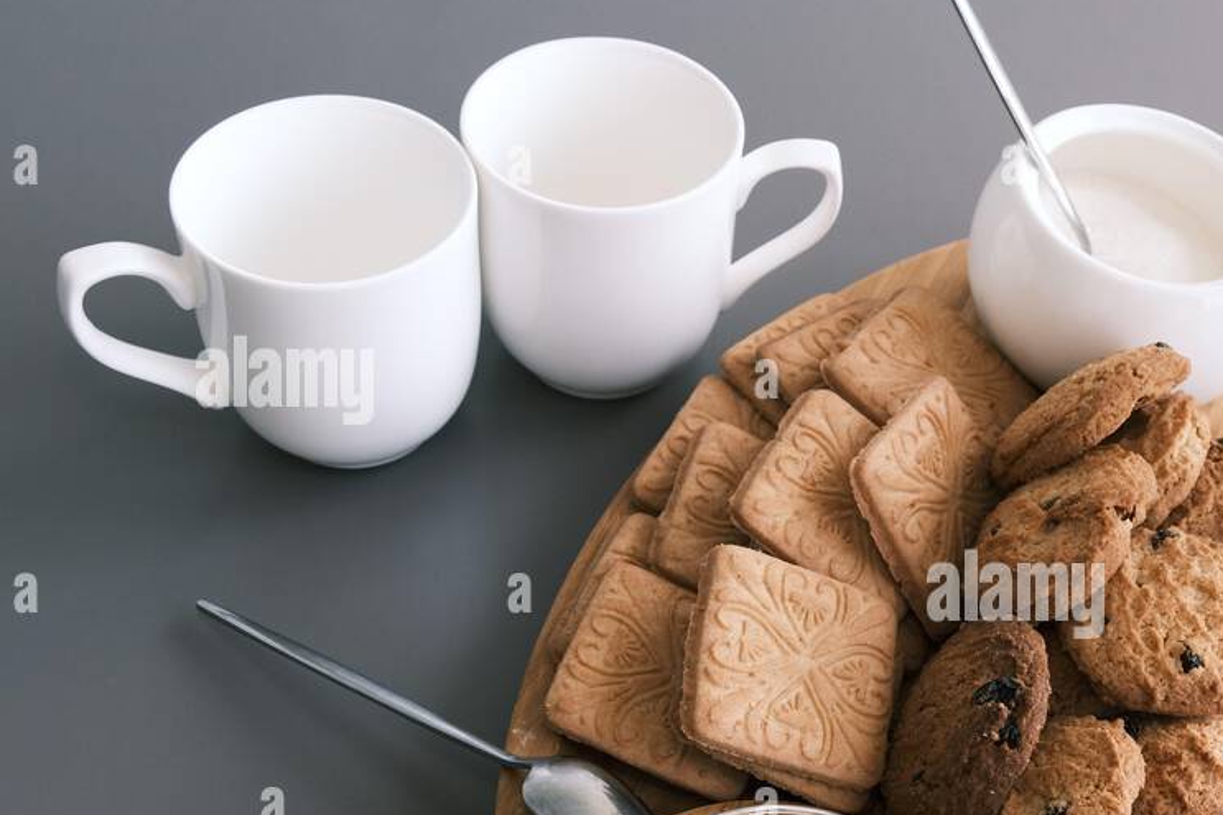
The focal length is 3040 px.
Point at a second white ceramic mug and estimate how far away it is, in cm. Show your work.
Pixel: (618, 209)
Edges: (606, 37), (636, 389)
Span in the image = sqrt((636 - 606)^2 + (389 - 37)^2) = 353 px
Physical span ≈ 9.7 cm
Depth = focal length * physical span / span in the image = 3040 * 9.7 / 353 = 83.5 cm
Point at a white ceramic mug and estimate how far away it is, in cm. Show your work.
Pixel: (310, 275)
Edges: (58, 284), (478, 270)
Span in the image = sqrt((478 - 58)^2 + (284 - 270)^2) = 420 px
Physical span ≈ 11.2 cm
Depth = focal length * physical span / span in the image = 3040 * 11.2 / 420 = 81.1 cm
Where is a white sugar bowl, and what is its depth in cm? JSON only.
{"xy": [1143, 241], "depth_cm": 84.1}
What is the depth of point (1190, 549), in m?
0.773
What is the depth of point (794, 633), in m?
0.753
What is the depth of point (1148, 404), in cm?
78.8
